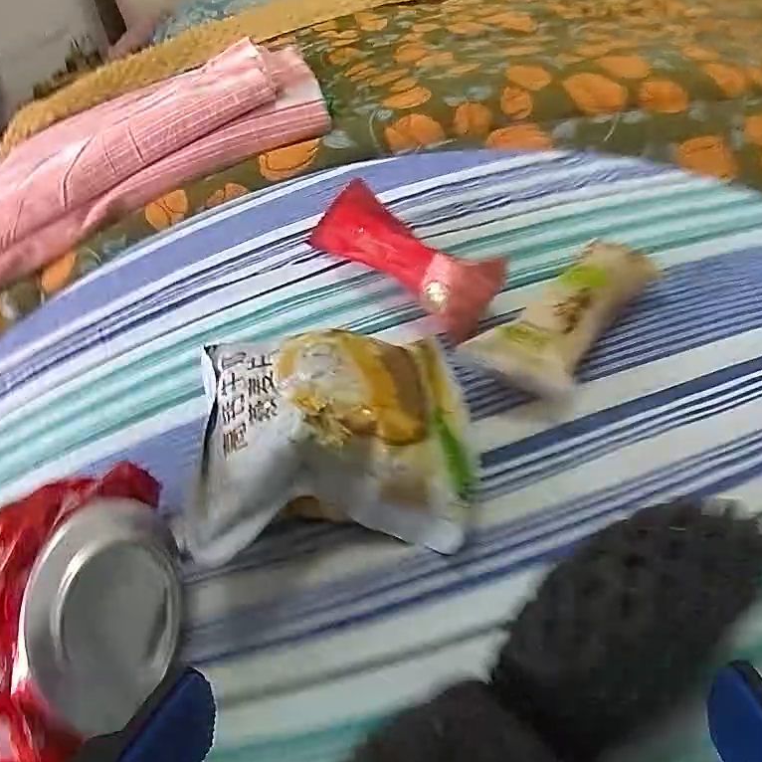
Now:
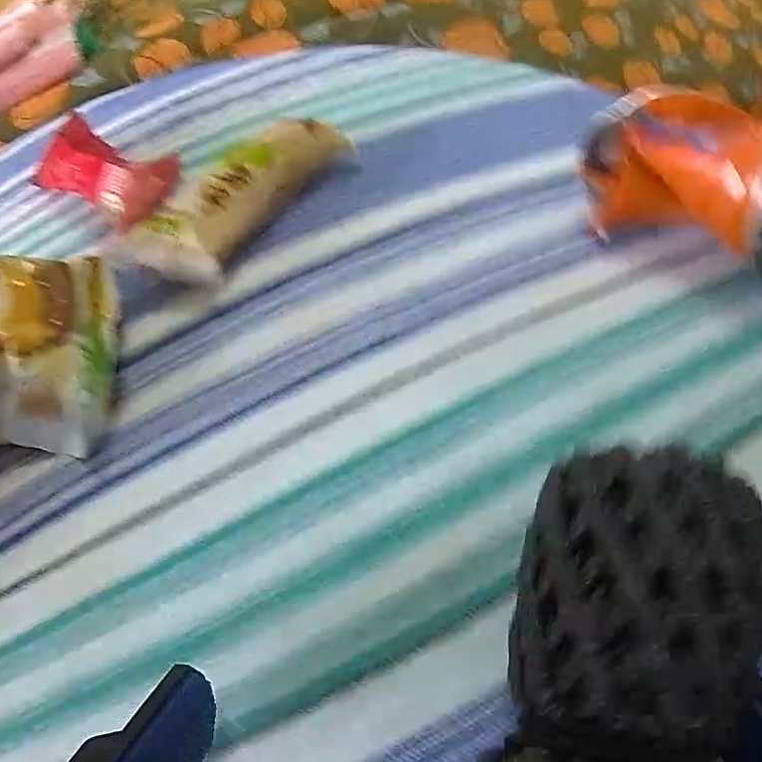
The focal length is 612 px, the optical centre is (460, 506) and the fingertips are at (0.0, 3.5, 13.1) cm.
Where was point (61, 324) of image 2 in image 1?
[422, 416]
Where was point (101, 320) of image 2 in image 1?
[447, 415]
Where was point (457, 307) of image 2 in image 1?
out of view
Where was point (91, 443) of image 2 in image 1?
[461, 541]
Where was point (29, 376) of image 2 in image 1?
[398, 466]
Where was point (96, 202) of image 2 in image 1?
[417, 287]
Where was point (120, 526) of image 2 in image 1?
[488, 626]
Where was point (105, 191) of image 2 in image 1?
[431, 280]
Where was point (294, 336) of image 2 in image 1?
[650, 467]
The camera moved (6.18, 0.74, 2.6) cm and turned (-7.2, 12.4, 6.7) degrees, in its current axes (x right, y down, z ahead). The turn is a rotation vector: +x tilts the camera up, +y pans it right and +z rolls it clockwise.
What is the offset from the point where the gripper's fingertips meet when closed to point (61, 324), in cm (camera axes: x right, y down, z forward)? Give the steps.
In image 1: (422, 416)
Lens distortion: too large to triangulate
Estimated depth ~ 14.4 cm
Right of the camera ~ -11.6 cm
Down from the camera ~ -5.3 cm
Offset = (right, down, depth) - fingertips = (-11.6, -5.3, 14.4) - (0.0, 3.5, 13.1) = (-11.6, -8.8, 1.3) cm
Between the fingers? no
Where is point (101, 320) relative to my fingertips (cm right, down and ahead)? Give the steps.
In image 1: (447, 415)
Lens distortion: too large to triangulate
Estimated depth ~ 15.8 cm
Right of the camera ~ -11.0 cm
Down from the camera ~ -5.7 cm
Offset = (right, down, depth) - fingertips = (-11.0, -5.7, 15.8) - (0.0, 3.5, 13.1) = (-11.0, -9.2, 2.7) cm
Between the fingers? no
